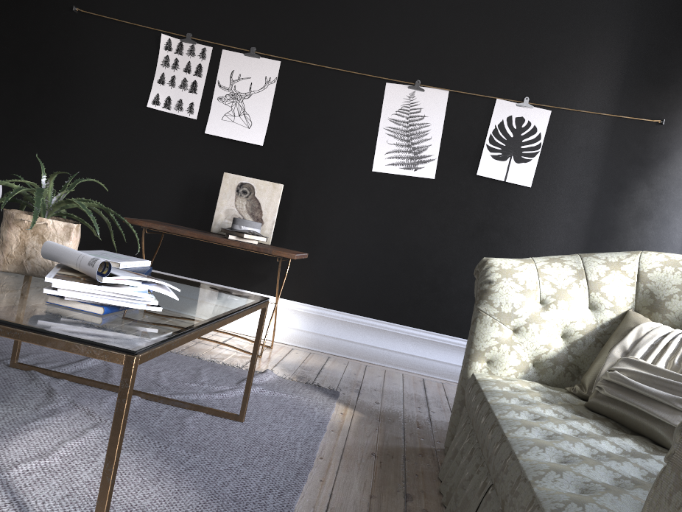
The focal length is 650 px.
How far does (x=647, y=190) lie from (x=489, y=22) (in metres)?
1.67

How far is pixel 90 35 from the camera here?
16.6ft

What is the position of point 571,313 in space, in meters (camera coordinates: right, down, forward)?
(1.04, 0.26, 2.93)

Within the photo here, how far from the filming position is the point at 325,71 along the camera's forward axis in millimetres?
4892

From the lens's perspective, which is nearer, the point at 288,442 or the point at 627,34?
the point at 288,442

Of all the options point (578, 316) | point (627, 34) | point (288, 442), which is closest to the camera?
point (288, 442)

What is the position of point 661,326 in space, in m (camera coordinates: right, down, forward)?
(1.30, 0.29, 2.63)

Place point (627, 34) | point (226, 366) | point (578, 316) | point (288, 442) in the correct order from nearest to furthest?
point (288, 442), point (578, 316), point (226, 366), point (627, 34)

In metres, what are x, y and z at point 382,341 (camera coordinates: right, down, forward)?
(0.31, 0.64, 4.87)

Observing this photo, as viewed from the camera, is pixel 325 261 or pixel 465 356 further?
pixel 325 261

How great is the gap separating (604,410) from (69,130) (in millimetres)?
4375

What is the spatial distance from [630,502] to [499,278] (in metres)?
1.63

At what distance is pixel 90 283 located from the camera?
1680mm

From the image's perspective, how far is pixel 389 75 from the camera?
4851mm

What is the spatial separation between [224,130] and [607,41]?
2867mm

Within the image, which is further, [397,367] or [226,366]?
[397,367]

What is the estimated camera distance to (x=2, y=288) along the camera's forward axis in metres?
1.79

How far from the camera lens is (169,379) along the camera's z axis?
3.28 metres

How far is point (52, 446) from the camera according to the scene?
2.18m

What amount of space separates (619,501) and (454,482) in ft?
3.27

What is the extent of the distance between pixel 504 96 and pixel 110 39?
9.87 feet

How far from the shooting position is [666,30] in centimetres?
467

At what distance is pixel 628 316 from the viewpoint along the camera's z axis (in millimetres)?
2807
